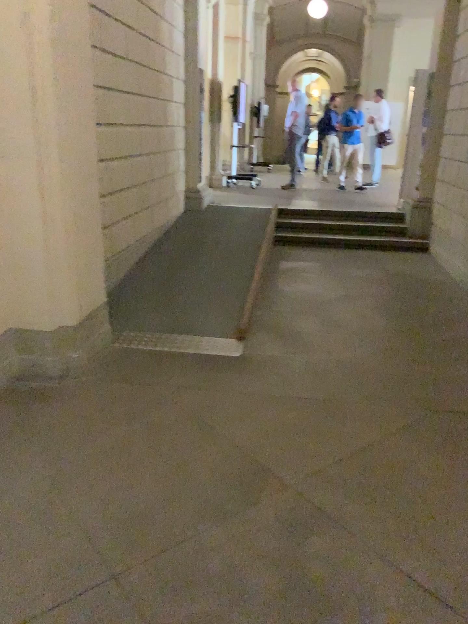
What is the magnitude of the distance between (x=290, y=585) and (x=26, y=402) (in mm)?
1790

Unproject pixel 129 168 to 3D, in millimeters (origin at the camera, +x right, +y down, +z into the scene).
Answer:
(-923, -1218, 4621)

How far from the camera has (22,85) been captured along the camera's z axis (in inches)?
105

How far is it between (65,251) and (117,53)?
82.8 inches

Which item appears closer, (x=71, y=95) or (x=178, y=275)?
(x=71, y=95)

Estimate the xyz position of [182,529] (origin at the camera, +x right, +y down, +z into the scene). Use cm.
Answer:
(-20, 87, 203)

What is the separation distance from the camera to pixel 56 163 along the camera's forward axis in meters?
2.85

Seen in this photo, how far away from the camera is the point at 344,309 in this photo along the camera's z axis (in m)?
4.51

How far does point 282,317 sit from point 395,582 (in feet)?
8.66

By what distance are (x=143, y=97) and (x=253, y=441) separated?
3.66 meters

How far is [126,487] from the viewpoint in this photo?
2.25 metres

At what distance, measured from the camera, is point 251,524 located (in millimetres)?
2061

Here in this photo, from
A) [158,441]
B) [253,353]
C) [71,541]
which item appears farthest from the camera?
[253,353]

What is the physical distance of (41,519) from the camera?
206 cm

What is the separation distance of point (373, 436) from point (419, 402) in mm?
520

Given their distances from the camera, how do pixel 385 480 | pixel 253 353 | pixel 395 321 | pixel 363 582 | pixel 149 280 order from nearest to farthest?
pixel 363 582, pixel 385 480, pixel 253 353, pixel 395 321, pixel 149 280

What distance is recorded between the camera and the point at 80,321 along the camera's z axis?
3297 mm

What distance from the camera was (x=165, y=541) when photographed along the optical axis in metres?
1.96

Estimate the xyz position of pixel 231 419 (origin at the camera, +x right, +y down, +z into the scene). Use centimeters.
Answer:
(-1, 62, 280)

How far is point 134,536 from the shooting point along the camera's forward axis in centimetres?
198

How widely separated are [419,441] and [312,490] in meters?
0.72

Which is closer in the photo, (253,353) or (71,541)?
(71,541)
